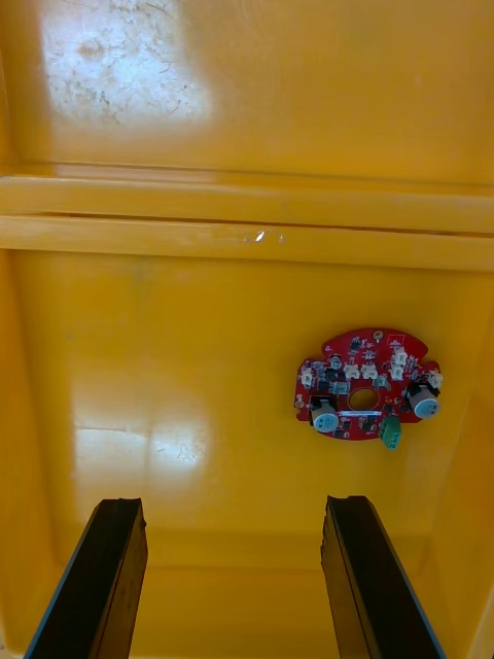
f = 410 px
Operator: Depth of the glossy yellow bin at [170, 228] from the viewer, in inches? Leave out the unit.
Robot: 6.9
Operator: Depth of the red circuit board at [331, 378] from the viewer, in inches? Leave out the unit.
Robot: 10.1
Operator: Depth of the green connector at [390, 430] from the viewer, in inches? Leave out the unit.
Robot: 10.5
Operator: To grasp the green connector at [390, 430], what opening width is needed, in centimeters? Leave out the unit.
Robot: 1.3
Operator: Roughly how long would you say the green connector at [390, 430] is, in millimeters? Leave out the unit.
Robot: 21
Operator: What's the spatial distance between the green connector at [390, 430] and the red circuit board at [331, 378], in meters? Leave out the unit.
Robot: 0.057
